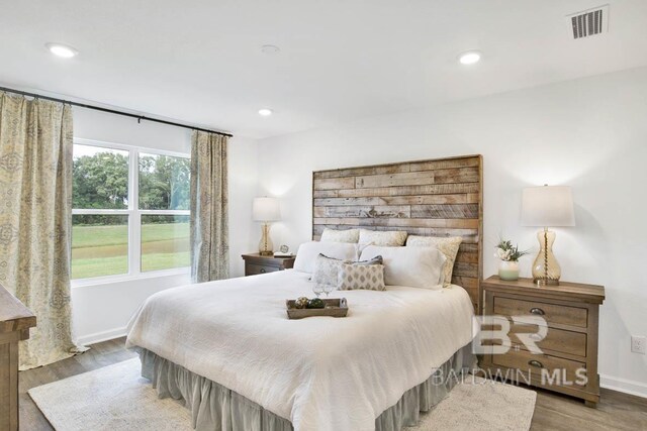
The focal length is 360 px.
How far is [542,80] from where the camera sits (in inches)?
115

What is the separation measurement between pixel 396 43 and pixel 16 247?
3467 mm

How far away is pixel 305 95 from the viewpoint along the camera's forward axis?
10.9ft

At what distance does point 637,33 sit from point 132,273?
189 inches

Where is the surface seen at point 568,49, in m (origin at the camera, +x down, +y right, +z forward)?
(-1.10, 1.63, 2.39)

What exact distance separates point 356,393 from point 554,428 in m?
1.46

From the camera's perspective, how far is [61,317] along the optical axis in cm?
332

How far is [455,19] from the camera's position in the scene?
2.02m

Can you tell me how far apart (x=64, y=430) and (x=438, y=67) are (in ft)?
11.3

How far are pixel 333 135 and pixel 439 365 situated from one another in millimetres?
2890

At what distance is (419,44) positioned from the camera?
232 centimetres

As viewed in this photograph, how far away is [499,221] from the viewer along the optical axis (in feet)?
10.6

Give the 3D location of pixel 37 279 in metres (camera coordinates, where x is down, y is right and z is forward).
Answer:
(0.56, -2.53, 3.18)

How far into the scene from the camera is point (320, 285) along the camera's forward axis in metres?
3.03

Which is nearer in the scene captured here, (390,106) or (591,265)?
(591,265)

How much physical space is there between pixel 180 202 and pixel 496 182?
3582 mm

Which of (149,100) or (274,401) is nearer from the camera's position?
(274,401)

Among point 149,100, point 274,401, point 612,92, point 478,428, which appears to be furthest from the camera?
point 149,100

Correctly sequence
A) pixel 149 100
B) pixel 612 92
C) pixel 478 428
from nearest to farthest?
pixel 478 428 < pixel 612 92 < pixel 149 100

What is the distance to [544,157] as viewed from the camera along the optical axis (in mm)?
3018

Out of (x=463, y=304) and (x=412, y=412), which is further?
(x=463, y=304)

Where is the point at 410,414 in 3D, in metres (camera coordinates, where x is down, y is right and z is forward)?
(1.22, 0.54, 2.21)

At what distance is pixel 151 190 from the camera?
4.21 m
